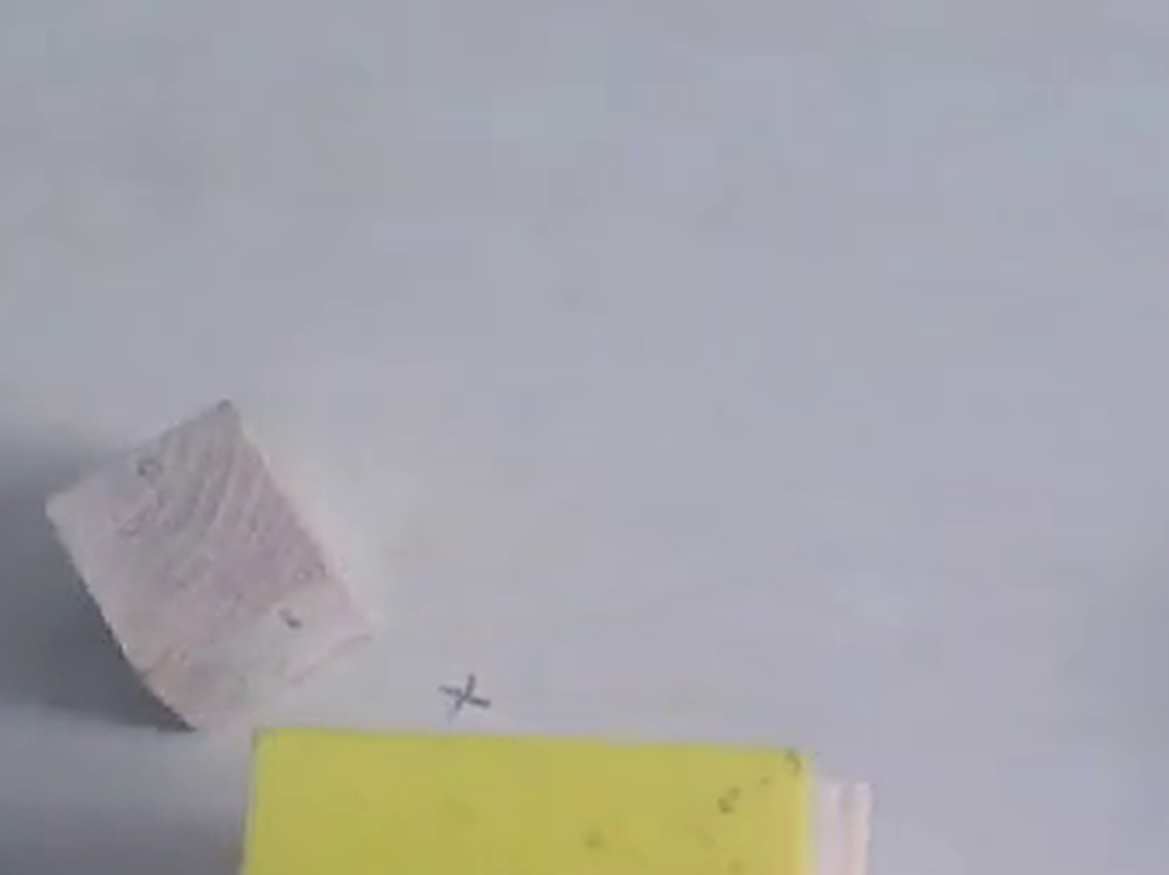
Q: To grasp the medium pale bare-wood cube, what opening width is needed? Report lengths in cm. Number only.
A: 3.8
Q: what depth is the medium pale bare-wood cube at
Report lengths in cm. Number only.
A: 30.0
